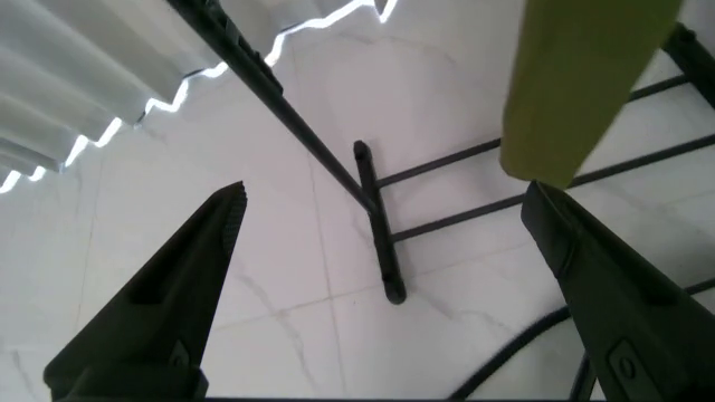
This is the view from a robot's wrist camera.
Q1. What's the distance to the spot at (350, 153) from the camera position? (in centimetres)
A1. About 95.6cm from the camera.

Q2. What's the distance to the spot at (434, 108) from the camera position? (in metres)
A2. Close to 0.919m.

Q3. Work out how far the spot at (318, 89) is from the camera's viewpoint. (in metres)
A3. Maybe 1.074m.

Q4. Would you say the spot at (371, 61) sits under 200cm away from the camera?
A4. yes

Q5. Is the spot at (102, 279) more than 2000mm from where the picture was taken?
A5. no

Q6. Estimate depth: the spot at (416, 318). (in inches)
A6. Its depth is about 29.8in.

